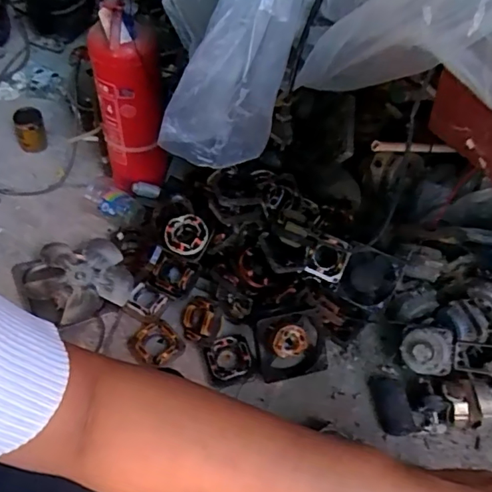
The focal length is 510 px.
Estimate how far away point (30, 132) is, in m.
1.164
